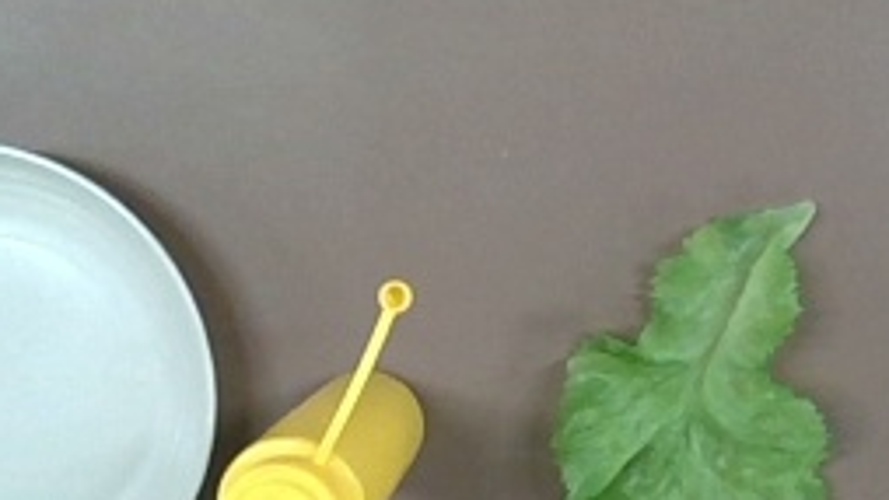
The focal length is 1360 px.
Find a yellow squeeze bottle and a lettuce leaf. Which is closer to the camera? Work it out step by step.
Yellow squeeze bottle: at (313, 477), depth ~ 41.4 cm
Lettuce leaf: at (687, 456), depth ~ 55.2 cm
Compare the depths: 41.4 < 55.2
Answer: yellow squeeze bottle
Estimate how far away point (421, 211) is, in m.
0.552
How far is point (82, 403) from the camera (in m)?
0.561
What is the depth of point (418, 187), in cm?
55.1
